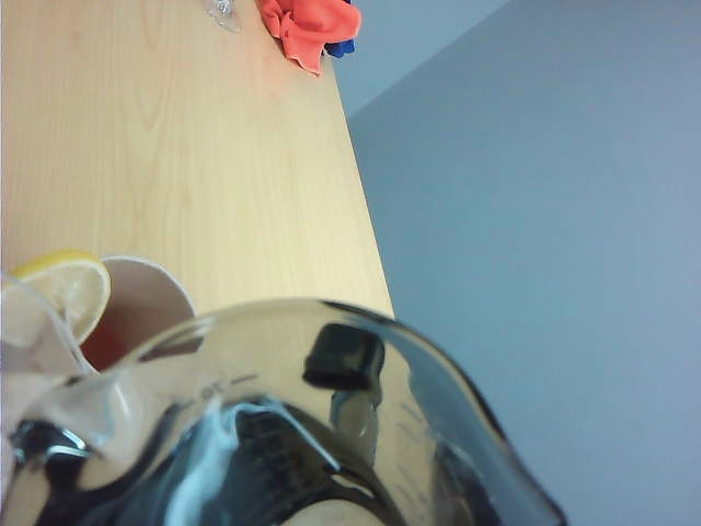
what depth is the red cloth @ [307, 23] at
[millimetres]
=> 807 mm from the camera.
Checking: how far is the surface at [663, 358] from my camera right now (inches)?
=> The surface at [663, 358] sits about 51 in away.
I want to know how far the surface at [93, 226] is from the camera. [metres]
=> Its depth is about 0.37 m.
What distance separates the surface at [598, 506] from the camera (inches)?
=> Maybe 49 in.
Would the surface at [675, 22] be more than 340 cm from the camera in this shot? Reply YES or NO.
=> NO.
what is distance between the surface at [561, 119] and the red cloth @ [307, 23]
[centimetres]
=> I'd say 132 cm.
